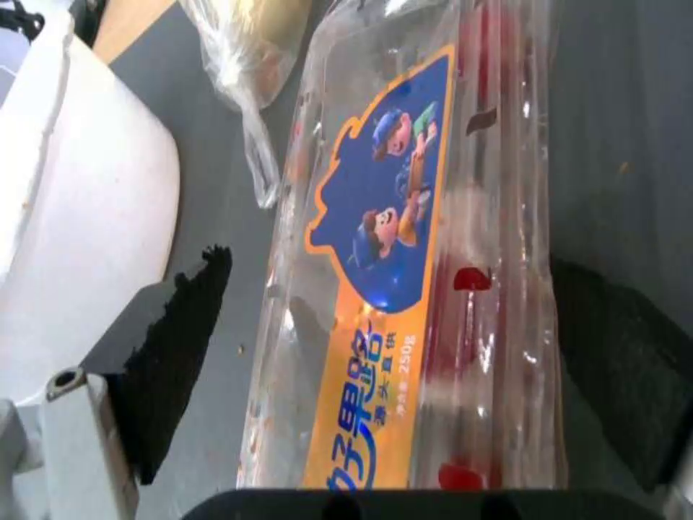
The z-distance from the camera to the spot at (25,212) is 18.0 cm.
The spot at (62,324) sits 20.9 cm from the camera.
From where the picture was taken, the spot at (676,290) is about 10.2 cm away.
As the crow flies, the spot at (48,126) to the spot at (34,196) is 3.1 cm.
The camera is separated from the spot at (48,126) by 19.2 cm.
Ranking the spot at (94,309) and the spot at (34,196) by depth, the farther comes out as the spot at (94,309).
